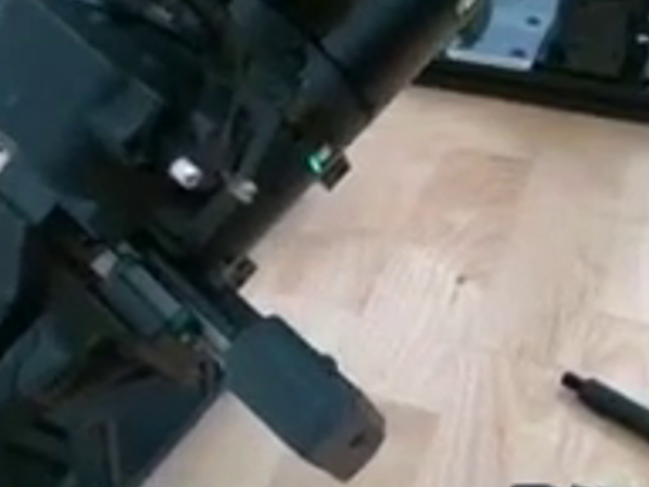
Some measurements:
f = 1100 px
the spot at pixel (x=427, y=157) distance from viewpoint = 59.6 centimeters
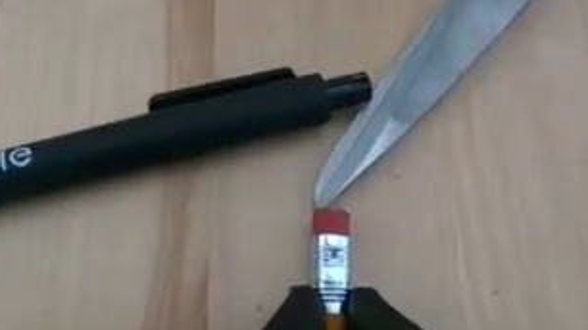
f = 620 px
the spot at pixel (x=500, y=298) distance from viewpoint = 10.9 centimeters
